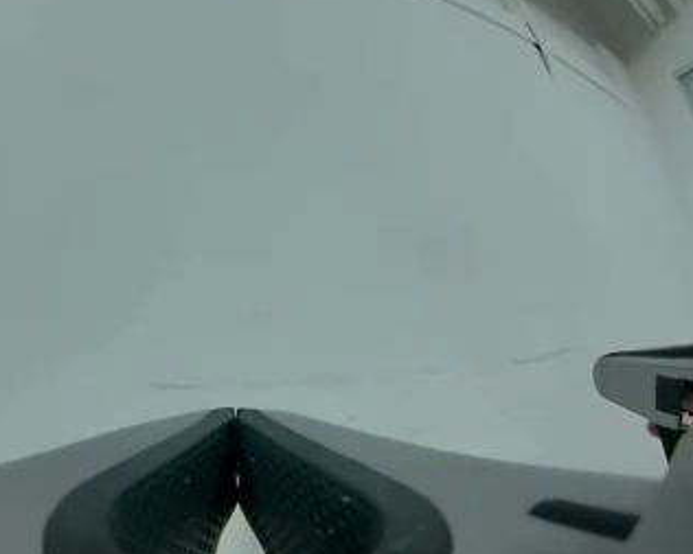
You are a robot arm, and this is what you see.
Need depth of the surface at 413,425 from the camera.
60.7 centimeters.
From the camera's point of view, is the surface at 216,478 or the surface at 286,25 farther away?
The surface at 286,25.
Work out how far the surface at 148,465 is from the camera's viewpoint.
6.4 centimeters.
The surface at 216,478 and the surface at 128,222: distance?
48.1 centimeters.
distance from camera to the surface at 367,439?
9.5 centimeters.
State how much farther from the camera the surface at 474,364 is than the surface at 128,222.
25.8 centimeters.
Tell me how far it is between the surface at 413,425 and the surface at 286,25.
88.2 centimeters.
